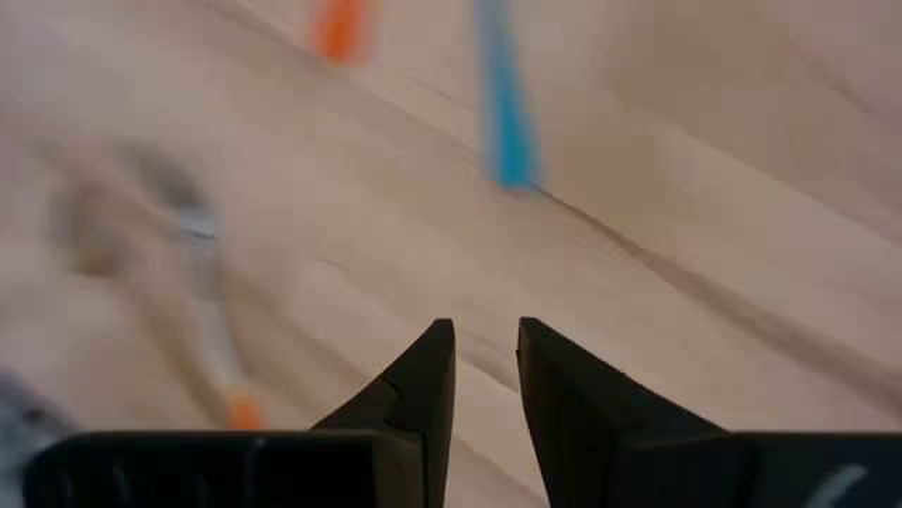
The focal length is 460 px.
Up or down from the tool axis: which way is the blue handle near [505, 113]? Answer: Up.
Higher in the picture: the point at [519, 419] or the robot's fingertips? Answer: The robot's fingertips.
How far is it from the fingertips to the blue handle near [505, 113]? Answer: 11 centimetres.
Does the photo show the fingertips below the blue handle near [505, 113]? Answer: Yes.
